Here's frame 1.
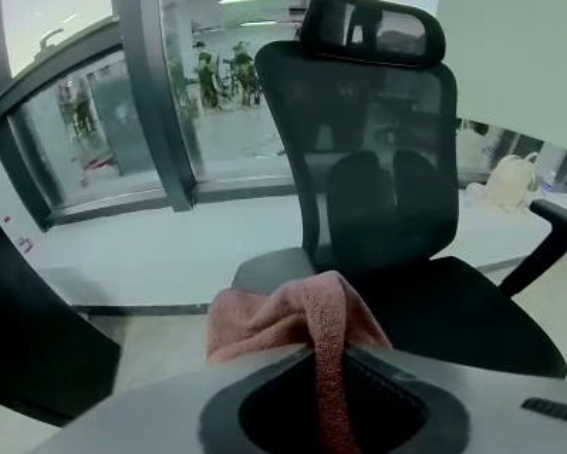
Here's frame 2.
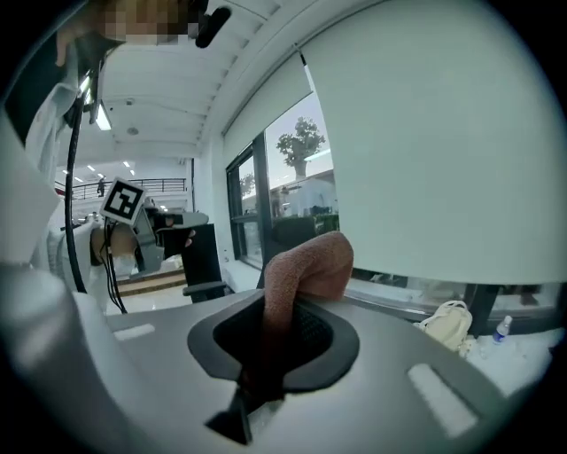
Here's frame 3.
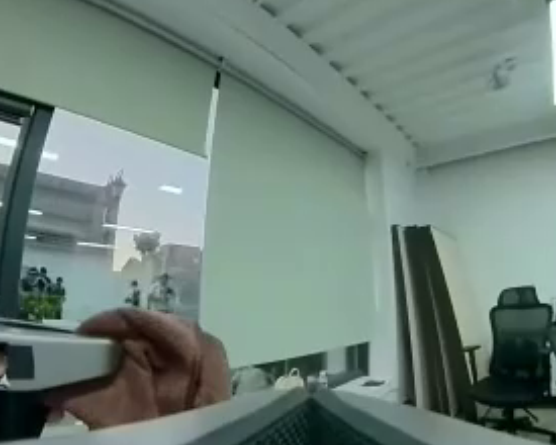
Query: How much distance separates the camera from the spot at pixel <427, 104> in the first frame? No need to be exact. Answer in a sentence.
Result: It's 0.44 meters away.
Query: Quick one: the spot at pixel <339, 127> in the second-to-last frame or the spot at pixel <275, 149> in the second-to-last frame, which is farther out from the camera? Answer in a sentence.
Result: That would be the spot at pixel <275, 149> in the second-to-last frame.
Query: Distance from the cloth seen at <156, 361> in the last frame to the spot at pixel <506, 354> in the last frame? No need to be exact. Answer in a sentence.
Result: It comes to 2.72 meters.
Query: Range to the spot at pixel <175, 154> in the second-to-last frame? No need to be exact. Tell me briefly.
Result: 2.34 meters or so.
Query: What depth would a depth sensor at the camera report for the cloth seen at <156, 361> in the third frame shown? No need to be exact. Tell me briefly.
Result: Roughly 0.20 meters from the viewpoint.
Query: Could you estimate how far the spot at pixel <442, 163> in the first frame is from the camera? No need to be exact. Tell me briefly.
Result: About 0.46 meters.
